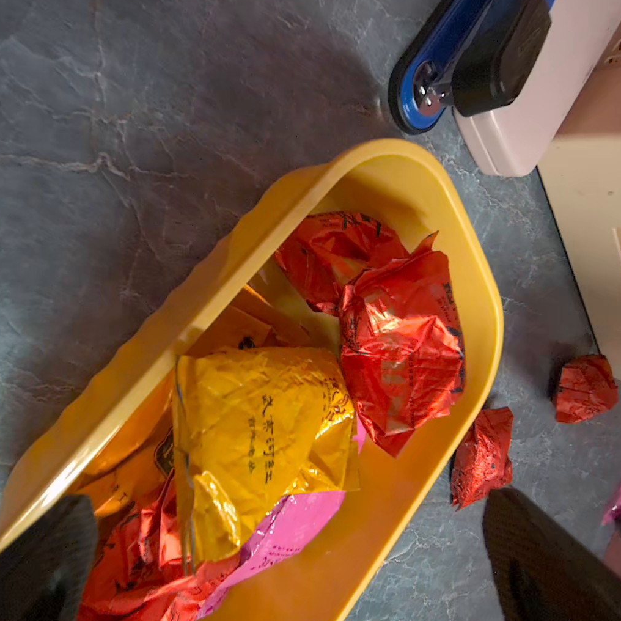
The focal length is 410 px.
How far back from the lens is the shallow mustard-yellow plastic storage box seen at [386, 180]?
0.192 metres
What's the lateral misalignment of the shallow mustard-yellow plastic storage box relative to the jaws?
Right: 0.045 metres
